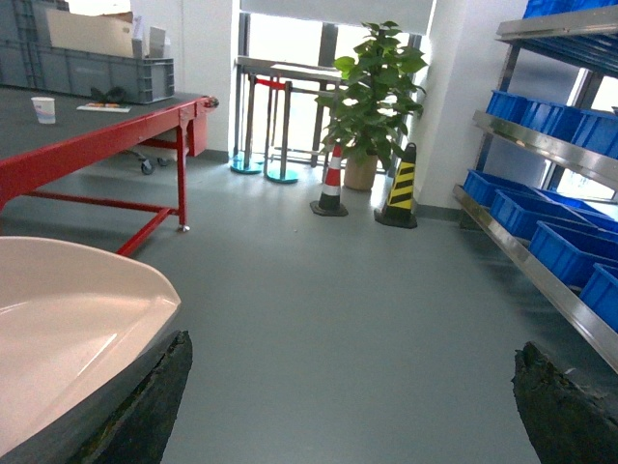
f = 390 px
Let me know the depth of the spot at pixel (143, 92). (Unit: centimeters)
Around 203.8 centimeters.

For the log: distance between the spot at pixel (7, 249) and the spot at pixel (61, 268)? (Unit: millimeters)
Around 39 millimeters.

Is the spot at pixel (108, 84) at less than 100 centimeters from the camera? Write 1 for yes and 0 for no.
0

